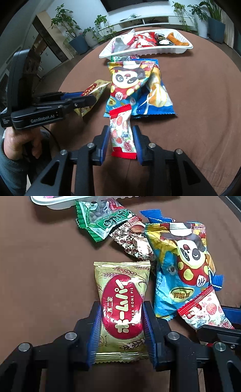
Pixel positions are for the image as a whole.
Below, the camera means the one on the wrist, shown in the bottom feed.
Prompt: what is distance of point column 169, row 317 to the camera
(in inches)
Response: Somewhere near 6.3 inches.

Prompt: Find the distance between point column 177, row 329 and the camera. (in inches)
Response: The depth is 6.3 inches.

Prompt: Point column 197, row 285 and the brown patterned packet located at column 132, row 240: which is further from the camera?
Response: The brown patterned packet located at column 132, row 240.

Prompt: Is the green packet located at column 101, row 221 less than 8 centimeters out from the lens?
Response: nope

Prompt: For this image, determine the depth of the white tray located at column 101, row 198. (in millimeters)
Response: 191 millimeters, roughly.

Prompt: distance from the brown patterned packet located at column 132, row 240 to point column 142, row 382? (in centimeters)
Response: approx 16.0 centimeters

